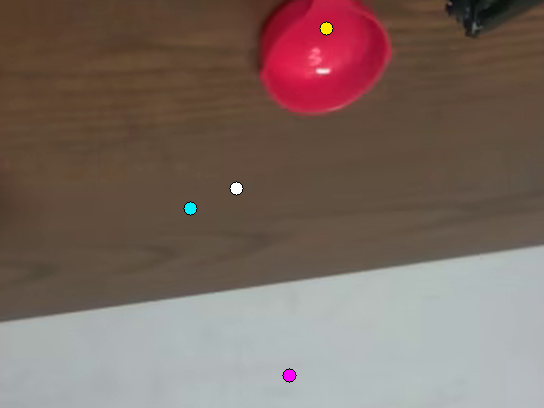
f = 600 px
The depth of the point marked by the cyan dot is 46 centimetres.
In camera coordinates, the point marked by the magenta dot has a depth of 58 centimetres.
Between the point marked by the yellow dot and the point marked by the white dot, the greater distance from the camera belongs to the point marked by the white dot.
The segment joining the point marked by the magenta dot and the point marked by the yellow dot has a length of 36 centimetres.
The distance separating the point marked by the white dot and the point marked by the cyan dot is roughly 4 centimetres.
